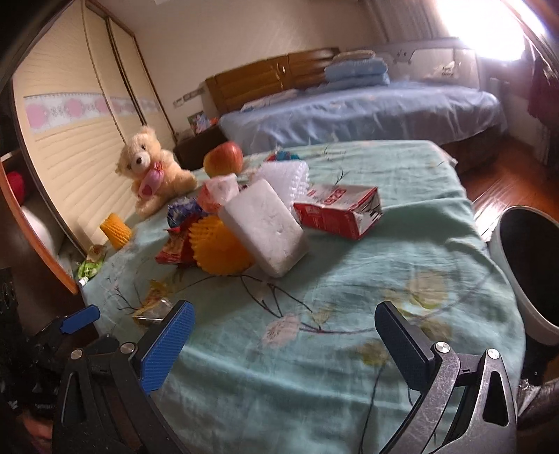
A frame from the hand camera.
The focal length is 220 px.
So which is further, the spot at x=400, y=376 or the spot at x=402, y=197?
The spot at x=402, y=197
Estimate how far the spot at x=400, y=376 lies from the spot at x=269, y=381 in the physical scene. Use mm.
86 mm
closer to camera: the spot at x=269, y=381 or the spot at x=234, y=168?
The spot at x=269, y=381
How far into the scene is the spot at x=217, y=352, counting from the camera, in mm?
154 mm
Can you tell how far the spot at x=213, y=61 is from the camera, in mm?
1757 mm
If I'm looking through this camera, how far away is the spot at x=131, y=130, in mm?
1113 mm
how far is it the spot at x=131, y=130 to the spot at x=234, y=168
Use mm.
1367 mm
